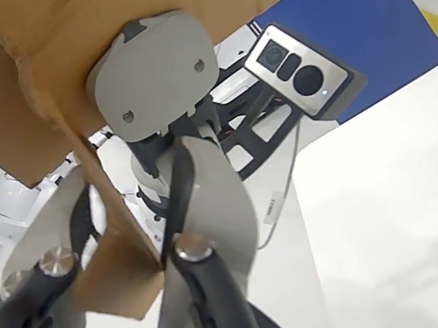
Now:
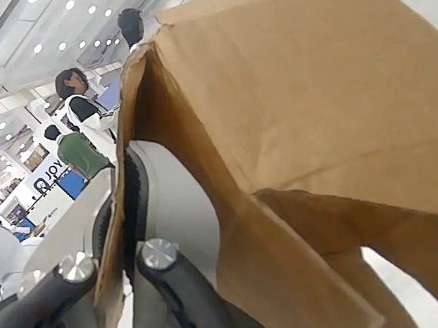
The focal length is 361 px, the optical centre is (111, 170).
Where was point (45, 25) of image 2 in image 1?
out of view
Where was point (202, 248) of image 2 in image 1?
moved
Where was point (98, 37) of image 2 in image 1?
out of view
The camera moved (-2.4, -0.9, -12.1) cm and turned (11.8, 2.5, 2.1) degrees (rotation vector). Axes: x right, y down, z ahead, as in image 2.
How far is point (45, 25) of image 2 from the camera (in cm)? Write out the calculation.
Match in image 1: out of view, so can't triangulate
Depth by eye ≈ 711.1 cm
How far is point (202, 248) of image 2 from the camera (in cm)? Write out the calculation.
Match in image 1: it moved, so can't triangulate
Depth by eye ≈ 9.5 cm
